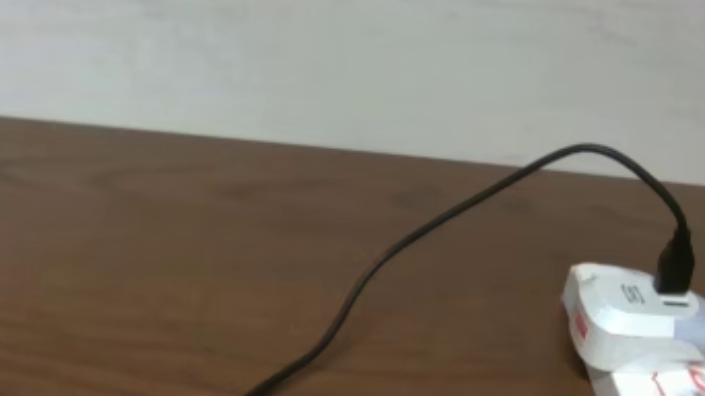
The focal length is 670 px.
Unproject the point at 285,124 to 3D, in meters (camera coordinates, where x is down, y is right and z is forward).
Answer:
(-0.066, -0.061, 0.626)

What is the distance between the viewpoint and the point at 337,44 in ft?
1.935

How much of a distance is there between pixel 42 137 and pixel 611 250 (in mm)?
497

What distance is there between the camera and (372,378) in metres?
0.354

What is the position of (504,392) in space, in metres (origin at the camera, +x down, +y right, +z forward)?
(0.105, 0.081, 0.349)

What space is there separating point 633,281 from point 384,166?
11.69 inches

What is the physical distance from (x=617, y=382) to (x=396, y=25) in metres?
0.362

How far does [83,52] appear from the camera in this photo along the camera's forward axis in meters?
0.611

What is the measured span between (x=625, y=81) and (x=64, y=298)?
477 millimetres

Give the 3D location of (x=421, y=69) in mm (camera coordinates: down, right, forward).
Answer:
(-112, 61, 594)

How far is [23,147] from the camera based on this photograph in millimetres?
596

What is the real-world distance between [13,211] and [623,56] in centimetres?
50.2

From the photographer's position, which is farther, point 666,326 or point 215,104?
point 215,104

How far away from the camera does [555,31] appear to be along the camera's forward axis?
0.570m

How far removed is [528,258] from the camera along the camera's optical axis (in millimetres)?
475

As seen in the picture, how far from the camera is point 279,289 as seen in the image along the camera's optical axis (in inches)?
16.69

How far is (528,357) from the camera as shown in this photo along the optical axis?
0.376 metres

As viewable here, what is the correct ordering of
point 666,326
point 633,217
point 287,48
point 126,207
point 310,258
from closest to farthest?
1. point 666,326
2. point 310,258
3. point 126,207
4. point 633,217
5. point 287,48

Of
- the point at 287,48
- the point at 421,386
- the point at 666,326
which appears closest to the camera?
the point at 666,326

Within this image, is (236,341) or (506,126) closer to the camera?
(236,341)

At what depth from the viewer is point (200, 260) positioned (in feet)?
1.473

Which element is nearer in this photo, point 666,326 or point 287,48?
point 666,326

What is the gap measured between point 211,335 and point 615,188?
15.28 inches
